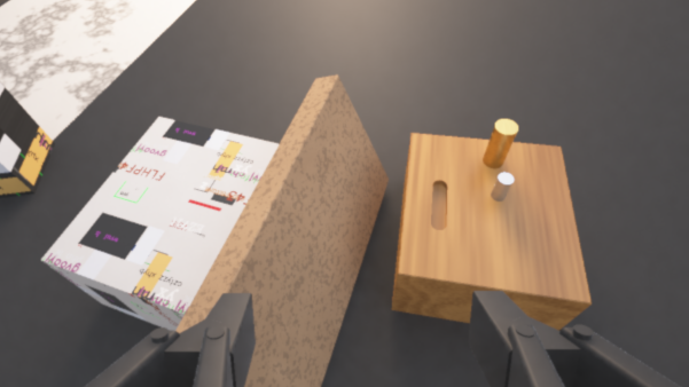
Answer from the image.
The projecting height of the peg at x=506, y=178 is 1.5 centimeters.
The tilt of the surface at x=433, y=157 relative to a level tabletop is 0°.
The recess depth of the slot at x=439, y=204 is 0.4 centimeters.
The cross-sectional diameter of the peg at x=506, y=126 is 1.1 centimeters.
